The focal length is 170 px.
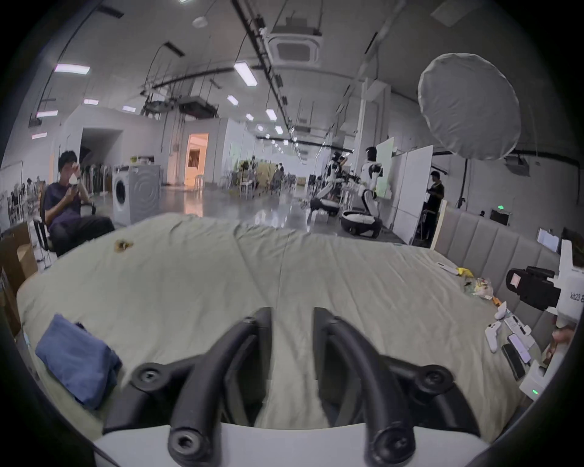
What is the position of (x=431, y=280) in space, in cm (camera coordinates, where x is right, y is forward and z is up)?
(61.7, 59.2, -20.4)

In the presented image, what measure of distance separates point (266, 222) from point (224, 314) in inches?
108.15

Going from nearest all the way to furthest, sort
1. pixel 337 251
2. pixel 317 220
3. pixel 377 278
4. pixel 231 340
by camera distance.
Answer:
pixel 231 340 < pixel 377 278 < pixel 337 251 < pixel 317 220

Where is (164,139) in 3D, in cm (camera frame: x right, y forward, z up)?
(-521.1, 505.7, 385.2)

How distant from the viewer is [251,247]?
0.69m

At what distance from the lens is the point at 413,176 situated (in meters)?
2.48

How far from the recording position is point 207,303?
357 mm

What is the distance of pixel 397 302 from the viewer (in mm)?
452

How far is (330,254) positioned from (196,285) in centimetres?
54.6

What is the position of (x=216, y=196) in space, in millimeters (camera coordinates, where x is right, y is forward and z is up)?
(-2263, 4740, 1116)

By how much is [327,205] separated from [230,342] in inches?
152.68

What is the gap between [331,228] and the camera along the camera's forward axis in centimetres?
304.7

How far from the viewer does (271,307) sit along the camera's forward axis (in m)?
0.39

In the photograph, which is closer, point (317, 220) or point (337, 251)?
point (337, 251)

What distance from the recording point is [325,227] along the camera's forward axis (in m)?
3.06

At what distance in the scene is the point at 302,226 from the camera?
3037 millimetres

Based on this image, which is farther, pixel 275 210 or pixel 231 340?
pixel 275 210

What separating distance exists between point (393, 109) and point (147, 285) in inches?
322.41

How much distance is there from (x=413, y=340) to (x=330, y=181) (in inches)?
145.76

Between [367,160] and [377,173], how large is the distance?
12.95 inches

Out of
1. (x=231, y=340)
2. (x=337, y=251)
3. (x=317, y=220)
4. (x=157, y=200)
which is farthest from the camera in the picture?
(x=317, y=220)

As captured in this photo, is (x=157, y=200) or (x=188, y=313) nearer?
(x=188, y=313)

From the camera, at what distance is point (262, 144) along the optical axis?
667.7cm
